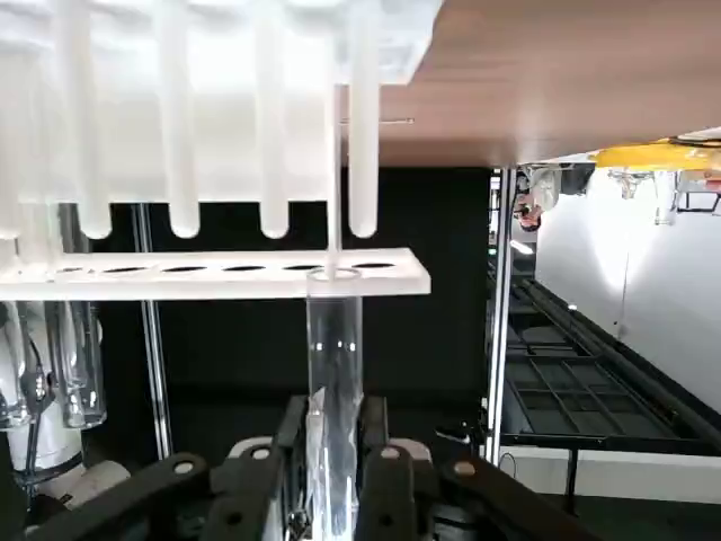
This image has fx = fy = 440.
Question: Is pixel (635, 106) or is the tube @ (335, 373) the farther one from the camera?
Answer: pixel (635, 106)

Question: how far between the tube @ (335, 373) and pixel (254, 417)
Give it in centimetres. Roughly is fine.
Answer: 149 centimetres

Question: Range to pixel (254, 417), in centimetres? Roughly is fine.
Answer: 151 centimetres

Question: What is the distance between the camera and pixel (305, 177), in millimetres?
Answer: 174 millimetres

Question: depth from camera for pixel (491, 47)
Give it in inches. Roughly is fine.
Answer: 7 inches

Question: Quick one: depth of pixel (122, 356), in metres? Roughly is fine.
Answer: 1.37 metres

